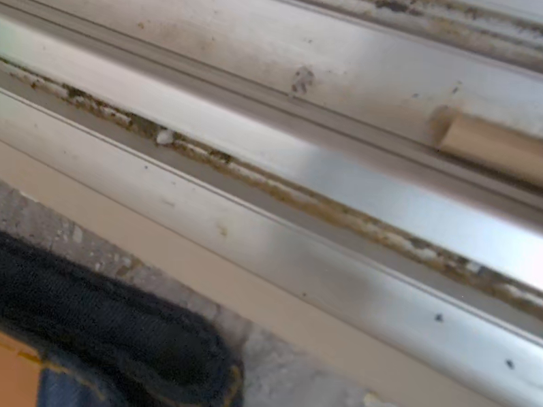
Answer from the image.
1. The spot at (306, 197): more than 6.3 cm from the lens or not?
yes
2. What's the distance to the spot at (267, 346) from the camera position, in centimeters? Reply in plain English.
The distance between the lens and the spot at (267, 346) is 10.0 cm.
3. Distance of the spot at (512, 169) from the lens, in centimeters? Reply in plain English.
The spot at (512, 169) sits 11.8 cm from the camera.
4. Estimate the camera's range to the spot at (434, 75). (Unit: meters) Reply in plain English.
The range from the camera to the spot at (434, 75) is 0.122 m.
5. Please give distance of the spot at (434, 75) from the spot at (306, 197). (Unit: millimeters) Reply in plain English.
Going straight from the spot at (434, 75) to the spot at (306, 197) covers 40 mm.
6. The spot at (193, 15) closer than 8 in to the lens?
yes
